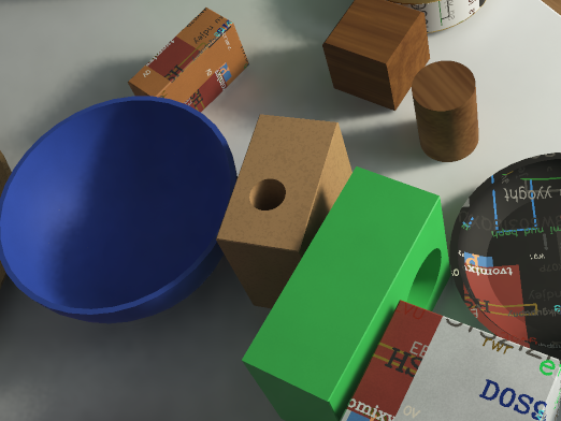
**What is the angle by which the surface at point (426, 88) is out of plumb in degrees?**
90

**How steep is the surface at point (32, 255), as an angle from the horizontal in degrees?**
63

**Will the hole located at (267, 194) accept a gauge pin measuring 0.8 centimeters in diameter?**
Yes

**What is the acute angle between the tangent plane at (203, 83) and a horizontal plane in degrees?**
90

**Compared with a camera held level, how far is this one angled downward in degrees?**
57

